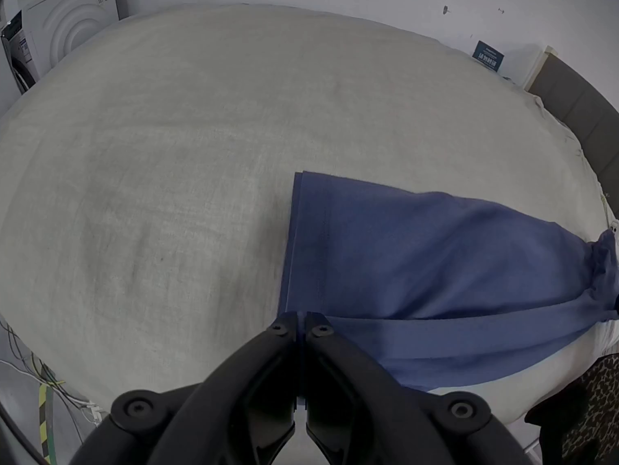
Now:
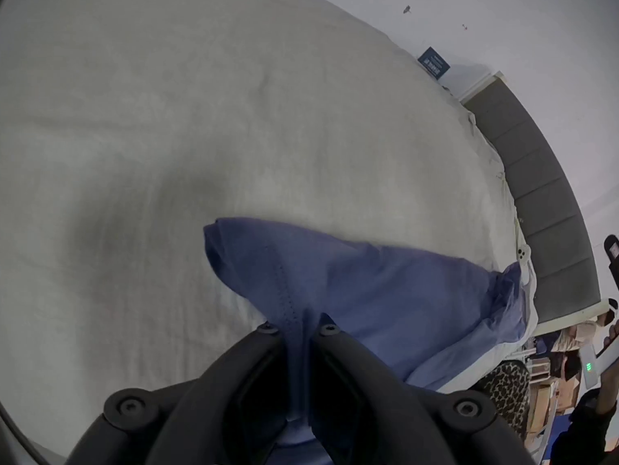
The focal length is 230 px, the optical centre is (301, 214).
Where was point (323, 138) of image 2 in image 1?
[396, 120]
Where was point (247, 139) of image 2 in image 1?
[332, 123]
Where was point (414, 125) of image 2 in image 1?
[480, 109]
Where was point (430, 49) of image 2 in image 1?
[480, 42]
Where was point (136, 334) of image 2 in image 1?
[240, 261]
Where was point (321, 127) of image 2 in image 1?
[393, 113]
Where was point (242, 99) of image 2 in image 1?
[322, 98]
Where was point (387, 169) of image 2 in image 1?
[460, 143]
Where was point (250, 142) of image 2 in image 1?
[335, 125]
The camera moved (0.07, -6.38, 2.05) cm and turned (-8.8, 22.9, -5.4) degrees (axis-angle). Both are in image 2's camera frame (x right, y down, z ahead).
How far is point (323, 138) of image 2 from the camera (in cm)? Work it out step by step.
Match in image 1: (396, 120)
Lens distortion: too large to triangulate
Depth by eye ≈ 23.1 cm
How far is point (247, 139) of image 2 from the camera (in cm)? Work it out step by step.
Match in image 1: (332, 123)
Lens distortion: small
With the camera's turn undone = (332, 123) rotated by (8.8, -22.9, 5.4) degrees = (248, 76)
Parallax in y = 76 − 139 = -63 px
Pixels from centre = 76 − 214 = -138 px
Depth = (focal length × move down − pixels from centre × move ahead) / parallax = (230 × (-6.38) − (-138) × 2.05) / (-63) = (-1467.4 − (-282.9)) / (-63) = -1184.5 / (-63) = 18.8 cm
